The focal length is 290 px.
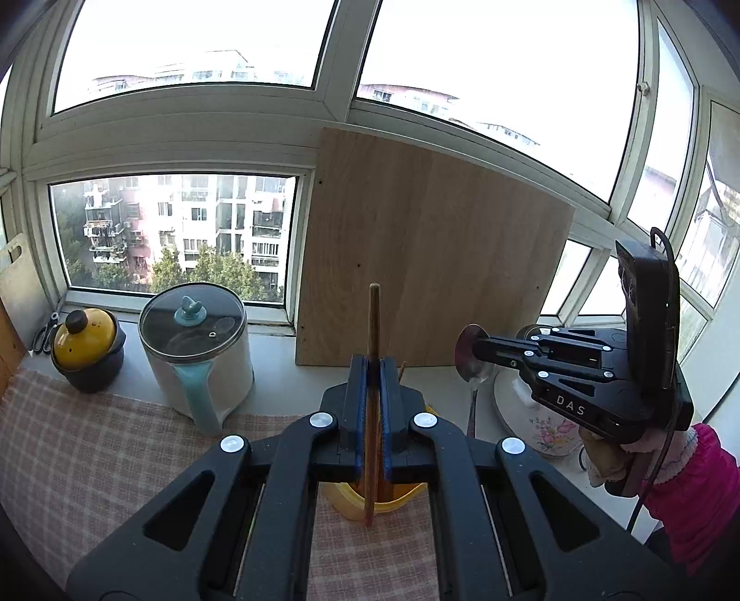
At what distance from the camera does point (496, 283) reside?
1.771ft

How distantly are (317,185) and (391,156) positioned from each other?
4.63 inches

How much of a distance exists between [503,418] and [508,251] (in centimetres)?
32.2

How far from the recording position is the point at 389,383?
0.328 feet

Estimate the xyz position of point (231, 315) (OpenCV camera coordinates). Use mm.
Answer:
(-197, 33, 369)

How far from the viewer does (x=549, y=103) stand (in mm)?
477

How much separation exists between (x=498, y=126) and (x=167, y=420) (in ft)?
2.723

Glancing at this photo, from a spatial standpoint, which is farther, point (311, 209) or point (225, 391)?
point (311, 209)

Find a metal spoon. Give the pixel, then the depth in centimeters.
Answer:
(471, 370), 22.0 centimeters

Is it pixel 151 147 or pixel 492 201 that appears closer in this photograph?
pixel 151 147

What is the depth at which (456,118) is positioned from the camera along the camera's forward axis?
472 millimetres

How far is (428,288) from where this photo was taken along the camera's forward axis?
0.507 m

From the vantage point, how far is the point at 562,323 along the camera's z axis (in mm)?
856

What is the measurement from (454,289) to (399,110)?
34.3 centimetres

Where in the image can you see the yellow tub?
[351,502]

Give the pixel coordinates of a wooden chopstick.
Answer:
[373,361]

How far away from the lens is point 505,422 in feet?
1.482

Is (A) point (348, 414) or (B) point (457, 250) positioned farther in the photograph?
(B) point (457, 250)

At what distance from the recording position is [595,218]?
0.591m

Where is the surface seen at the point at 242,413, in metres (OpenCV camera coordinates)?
(-0.206, 0.193, 0.393)
